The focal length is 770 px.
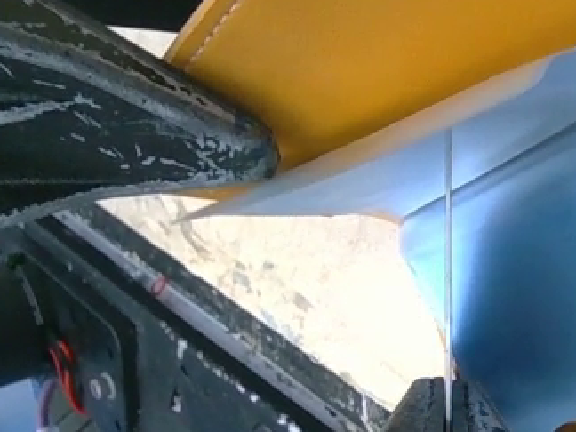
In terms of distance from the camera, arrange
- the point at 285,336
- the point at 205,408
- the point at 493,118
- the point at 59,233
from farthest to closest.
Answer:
1. the point at 59,233
2. the point at 205,408
3. the point at 285,336
4. the point at 493,118

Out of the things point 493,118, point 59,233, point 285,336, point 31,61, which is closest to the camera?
point 31,61

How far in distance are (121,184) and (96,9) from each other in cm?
4.2

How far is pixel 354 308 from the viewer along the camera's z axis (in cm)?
23.4

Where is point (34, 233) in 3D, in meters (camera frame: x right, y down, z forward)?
(-0.126, 0.010, 0.434)

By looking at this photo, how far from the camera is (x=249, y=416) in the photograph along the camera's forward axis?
0.30 m

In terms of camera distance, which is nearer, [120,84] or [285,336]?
[120,84]

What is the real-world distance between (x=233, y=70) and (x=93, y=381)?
31.2 cm

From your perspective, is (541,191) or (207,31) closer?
(207,31)

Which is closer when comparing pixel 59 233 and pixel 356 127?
pixel 356 127

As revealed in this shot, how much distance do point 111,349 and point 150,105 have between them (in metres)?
0.27

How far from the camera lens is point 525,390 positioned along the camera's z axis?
0.16 meters

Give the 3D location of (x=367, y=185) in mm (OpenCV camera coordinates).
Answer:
(16, -6, 153)

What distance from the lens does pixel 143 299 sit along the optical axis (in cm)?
35.7

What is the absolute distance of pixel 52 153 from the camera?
130mm

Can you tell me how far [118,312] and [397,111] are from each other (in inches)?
10.57

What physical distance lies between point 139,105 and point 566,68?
0.07m

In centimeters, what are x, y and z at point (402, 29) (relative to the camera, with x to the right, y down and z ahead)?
(1.7, -2.8, 11.6)

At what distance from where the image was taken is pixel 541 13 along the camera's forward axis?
4.37 inches

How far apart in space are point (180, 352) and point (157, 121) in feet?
0.73

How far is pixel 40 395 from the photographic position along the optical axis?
0.50m

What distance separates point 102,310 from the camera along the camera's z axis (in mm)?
377

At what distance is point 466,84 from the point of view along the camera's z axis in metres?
0.12
